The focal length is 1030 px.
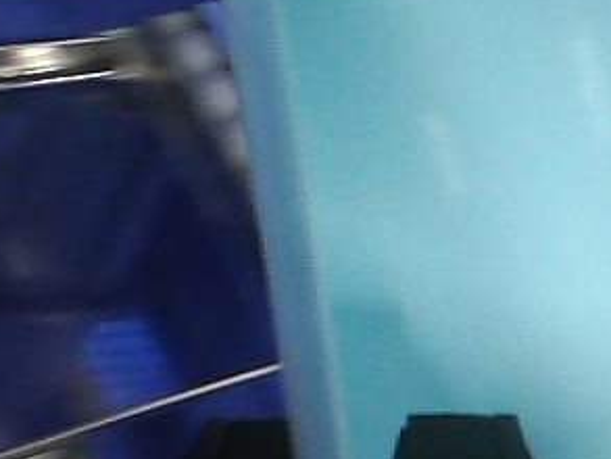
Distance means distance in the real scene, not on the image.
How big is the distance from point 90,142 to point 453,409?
41.4cm

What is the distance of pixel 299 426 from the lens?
0.099 metres

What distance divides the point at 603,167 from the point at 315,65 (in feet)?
0.173

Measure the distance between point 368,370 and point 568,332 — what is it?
3.3 centimetres

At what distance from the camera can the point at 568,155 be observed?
0.569 feet

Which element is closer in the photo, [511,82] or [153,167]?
[511,82]

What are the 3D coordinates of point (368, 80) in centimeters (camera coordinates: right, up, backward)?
(1.1, 2.6, -17.7)

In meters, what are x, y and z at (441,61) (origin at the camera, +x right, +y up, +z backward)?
(0.023, 0.029, -0.176)

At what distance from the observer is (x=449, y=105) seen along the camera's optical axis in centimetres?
17.4

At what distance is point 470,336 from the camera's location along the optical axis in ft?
0.533

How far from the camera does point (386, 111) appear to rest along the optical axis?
17.5cm

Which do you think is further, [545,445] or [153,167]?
[153,167]

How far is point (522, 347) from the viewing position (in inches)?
6.42

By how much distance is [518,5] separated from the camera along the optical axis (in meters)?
0.181

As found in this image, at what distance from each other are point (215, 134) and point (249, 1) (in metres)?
0.416

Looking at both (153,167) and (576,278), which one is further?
(153,167)

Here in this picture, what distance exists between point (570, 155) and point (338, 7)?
0.048m

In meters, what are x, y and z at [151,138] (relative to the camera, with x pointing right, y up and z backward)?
(-0.082, 0.048, -0.548)

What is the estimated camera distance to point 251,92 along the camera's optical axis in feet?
0.415

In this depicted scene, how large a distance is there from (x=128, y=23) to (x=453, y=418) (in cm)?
45.7

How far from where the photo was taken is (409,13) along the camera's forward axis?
7.04 inches
